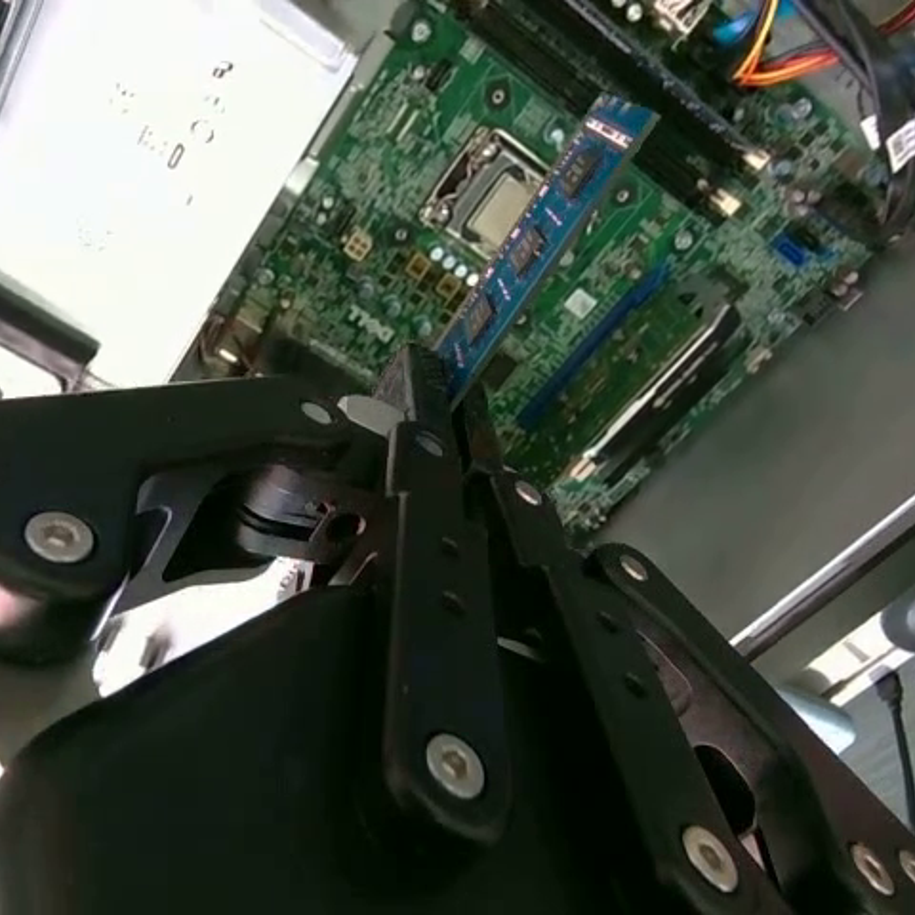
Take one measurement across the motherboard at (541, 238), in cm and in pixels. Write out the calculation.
Real size: about 24.7 cm
Edges: (345, 115), (756, 374)
Apparent size = sqrt((756 - 345)^2 + (374 - 115)^2) = 486 px
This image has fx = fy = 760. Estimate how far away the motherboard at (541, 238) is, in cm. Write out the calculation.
Depth = focal length * real size / apparent size = 760 * 24.7 / 486 = 38.6 cm
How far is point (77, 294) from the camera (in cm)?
23.7
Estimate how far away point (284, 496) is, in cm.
11.2
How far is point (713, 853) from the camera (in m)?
0.07
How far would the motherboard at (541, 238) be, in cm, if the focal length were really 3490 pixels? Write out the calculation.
Depth = focal length * real size / apparent size = 3490 * 24.7 / 486 = 177.4 cm
